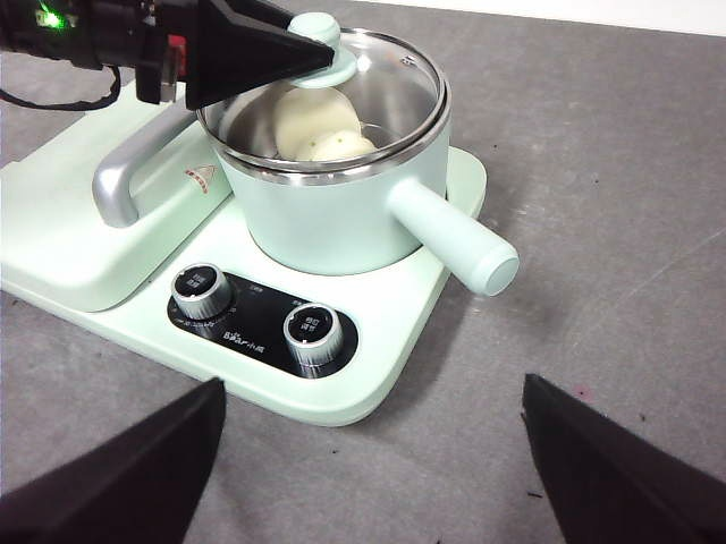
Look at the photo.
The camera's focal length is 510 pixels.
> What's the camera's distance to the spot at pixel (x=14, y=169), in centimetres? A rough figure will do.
I'd say 41 cm.
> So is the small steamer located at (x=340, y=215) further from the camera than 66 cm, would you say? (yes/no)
no
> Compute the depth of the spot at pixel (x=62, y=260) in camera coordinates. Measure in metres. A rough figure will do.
Maybe 0.33 m.
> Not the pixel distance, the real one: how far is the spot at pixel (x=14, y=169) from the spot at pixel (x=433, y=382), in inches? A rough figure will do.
Somewhere around 15 in.
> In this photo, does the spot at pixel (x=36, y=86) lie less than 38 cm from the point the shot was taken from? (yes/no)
no
